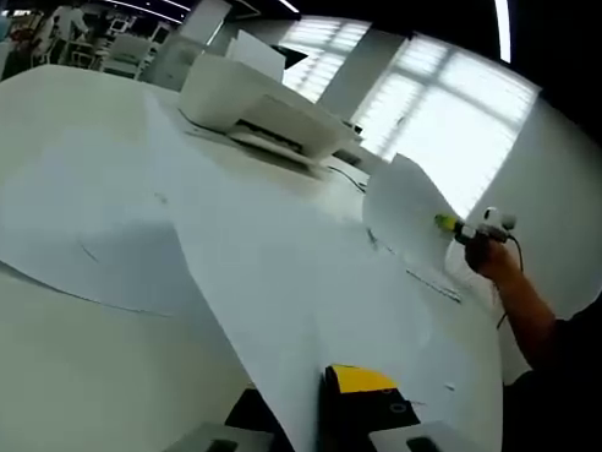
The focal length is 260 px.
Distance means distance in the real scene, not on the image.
Input: Calculate the distance from the spot at pixel [241, 153] to the spot at pixel [241, 430].
Output: Approximately 43.7 cm.
Input: So which is further, the spot at pixel [241, 430] or the spot at pixel [220, 290]?
Output: The spot at pixel [220, 290].
Input: Which of the spot at pixel [377, 66] and the spot at pixel [241, 153] is at the front, depth-wise?
Output: The spot at pixel [241, 153].
Input: depth check: the spot at pixel [476, 101] vs the spot at pixel [400, 442], which is farther
Output: The spot at pixel [476, 101].
Input: Judging from the image, how far is the spot at pixel [524, 267] from the spot at pixel [220, 290]?
Output: Approximately 259.3 cm.
Input: From this vantage point, how far off is the spot at pixel [524, 267]?
Output: Approximately 166.7 cm.
